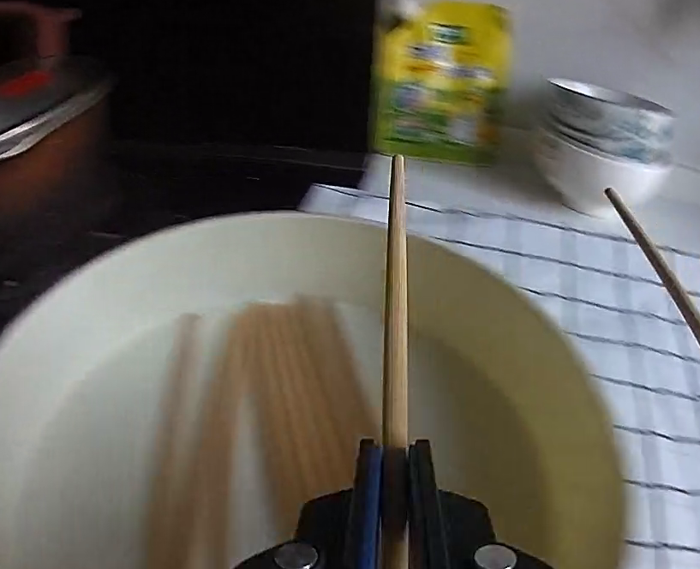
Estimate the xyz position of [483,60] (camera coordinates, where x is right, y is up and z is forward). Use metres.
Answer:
(0.133, 0.234, 0.495)

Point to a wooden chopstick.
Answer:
[395, 296]

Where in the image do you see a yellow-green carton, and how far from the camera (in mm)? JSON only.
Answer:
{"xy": [442, 83], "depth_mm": 510}

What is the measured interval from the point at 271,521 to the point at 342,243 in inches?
6.19

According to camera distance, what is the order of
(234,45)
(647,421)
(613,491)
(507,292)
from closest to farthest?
(613,491), (507,292), (647,421), (234,45)

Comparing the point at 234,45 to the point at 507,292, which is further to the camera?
the point at 234,45

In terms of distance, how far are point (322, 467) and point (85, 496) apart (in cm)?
11.7

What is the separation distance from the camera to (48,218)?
0.28 metres

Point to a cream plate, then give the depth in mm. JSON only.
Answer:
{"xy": [68, 452], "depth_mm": 230}

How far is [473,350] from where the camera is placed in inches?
11.12

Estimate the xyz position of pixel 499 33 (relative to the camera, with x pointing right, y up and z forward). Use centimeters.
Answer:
(14.8, 26.0, 48.0)

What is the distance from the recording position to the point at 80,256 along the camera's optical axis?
317mm

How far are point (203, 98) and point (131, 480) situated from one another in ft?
1.37

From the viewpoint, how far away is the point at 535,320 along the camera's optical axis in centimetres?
24.0

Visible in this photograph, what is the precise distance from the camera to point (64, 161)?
10.96 inches

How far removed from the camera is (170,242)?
28.3 centimetres

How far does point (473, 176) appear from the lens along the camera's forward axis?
52.0 centimetres

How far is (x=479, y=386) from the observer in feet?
0.89

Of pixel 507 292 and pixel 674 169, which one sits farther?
pixel 674 169

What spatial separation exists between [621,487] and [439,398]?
11.7 cm
